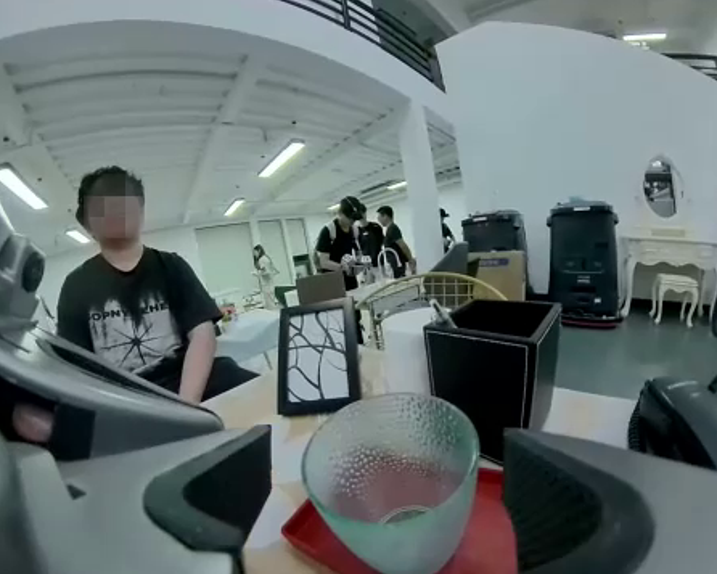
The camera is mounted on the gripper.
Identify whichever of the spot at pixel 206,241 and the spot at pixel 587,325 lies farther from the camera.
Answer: The spot at pixel 206,241.
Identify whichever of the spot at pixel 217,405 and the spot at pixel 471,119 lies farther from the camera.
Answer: The spot at pixel 471,119.
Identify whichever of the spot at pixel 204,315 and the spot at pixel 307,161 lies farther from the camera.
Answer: The spot at pixel 307,161.
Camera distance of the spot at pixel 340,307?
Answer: Approx. 34 cm.
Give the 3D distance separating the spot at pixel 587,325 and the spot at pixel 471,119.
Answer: Approx. 258 cm.
